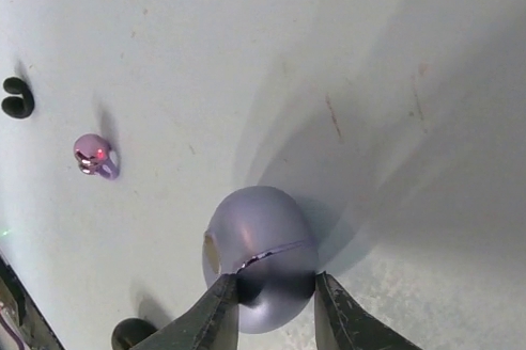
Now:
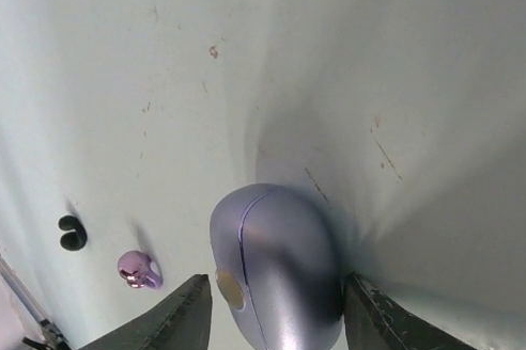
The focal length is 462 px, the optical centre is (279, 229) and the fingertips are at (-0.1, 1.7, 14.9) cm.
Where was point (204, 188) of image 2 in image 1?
[202, 91]
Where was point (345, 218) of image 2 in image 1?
[356, 157]
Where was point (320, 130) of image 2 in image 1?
[358, 64]
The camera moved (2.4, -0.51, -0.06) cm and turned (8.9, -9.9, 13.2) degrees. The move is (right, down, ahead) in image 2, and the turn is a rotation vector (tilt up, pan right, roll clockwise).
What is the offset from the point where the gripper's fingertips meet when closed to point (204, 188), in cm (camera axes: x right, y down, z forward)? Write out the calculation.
Match in image 1: (202, 91)
Lens distortion: small
Corrected for the turn = (202, 91) rotated by (-8.9, 9.9, -13.2) degrees = (263, 179)
Shift in x = 263 - 204 = 59 px
Pixels from centre = 263 - 279 = -16 px
Depth = (focal length * move right - pixels from centre * move ahead) / shift = (462 * 2.4 - (-16) * (-0.06)) / 59 = (1108.8 - 0.96) / 59 = 1107.84 / 59 = 18.8 cm
Right of the camera = (x - centre x) * depth / focal length = (204 - 279) * 18.8 / 462 = -3.1 cm
Down from the camera = (y - centre y) * depth / focal length = (188 - 229) * 18.8 / 462 = -1.7 cm
Offset = (right, down, depth) - fingertips = (-3.1, -1.7, 18.8) - (-0.1, 1.7, 14.9) = (-3.0, -3.4, 3.9) cm
Between the fingers? no
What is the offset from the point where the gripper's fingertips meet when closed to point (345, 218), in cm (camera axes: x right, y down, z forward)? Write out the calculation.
Match in image 1: (356, 157)
Lens distortion: small
Corrected for the turn = (356, 157) rotated by (-8.9, 9.9, -13.2) degrees = (428, 202)
Shift in x = 428 - 345 = 83 px
Pixels from centre = 428 - 279 = 149 px
Depth = (focal length * move right - pixels from centre * move ahead) / shift = (462 * 2.4 - 149 * (-0.06)) / 83 = (1108.8 - (-8.94)) / 83 = 1117.74 / 83 = 13.5 cm
Right of the camera = (x - centre x) * depth / focal length = (345 - 279) * 13.5 / 462 = 1.9 cm
Down from the camera = (y - centre y) * depth / focal length = (218 - 229) * 13.5 / 462 = -0.3 cm
Offset = (right, down, depth) - fingertips = (1.9, -0.3, 13.5) - (-0.1, 1.7, 14.9) = (2.0, -2.0, -1.4) cm
Between the fingers? no
